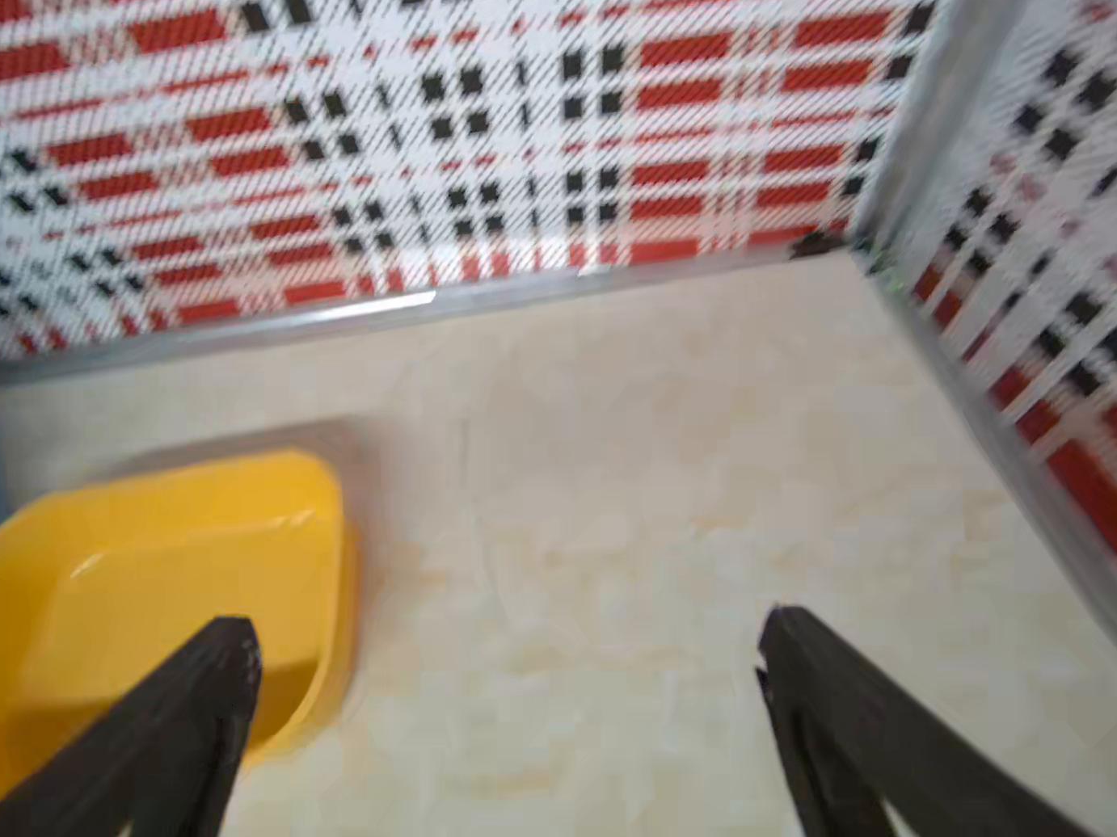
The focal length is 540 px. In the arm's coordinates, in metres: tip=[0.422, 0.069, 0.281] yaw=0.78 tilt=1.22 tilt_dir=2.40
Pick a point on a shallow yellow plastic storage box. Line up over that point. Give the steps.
Shallow yellow plastic storage box: at (116, 564)
Where the gripper would land: (568, 818)
Offset right in the image ≈ -0.318 m
Offset up in the image ≈ 0.135 m
Image right, in the arm's axes = (cos(yaw), sin(yaw)) = (cos(0.78), sin(0.78)) = (0.711, 0.703)
Image up, in the arm's axes = (-sin(yaw), cos(yaw)) = (-0.703, 0.711)
Move = offset right × image right + offset up × image up = -0.318 × (0.711, 0.703) + 0.135 × (-0.703, 0.711) = (-0.321, -0.128) m
New position = tip + move = (0.422, 0.069) + (-0.321, -0.128) = (0.101, -0.059) m
Distance to move = √((-0.321)² + (-0.128)²) = 0.346 m
Lined up before moving (within 0.02 m)? 0.346 ≥ 0.02, so no
